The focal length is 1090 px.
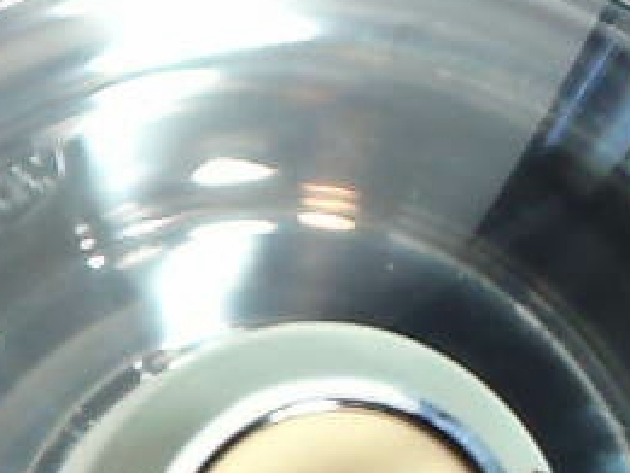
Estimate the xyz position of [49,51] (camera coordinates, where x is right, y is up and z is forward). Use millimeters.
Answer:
(-49, 34, 207)

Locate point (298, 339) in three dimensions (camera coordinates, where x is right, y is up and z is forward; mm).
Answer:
(-2, -15, 157)

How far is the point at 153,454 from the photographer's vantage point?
152 mm

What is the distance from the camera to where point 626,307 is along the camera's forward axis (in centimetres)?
20.0

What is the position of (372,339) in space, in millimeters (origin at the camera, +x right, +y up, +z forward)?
(9, -16, 166)

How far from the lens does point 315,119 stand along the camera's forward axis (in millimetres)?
204

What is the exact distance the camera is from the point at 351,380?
140 millimetres

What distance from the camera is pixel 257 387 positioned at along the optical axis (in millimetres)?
145

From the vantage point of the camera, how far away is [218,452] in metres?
0.130

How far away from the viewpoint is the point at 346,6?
21.1 centimetres

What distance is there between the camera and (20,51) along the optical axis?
0.673ft

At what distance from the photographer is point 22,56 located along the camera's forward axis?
205 mm
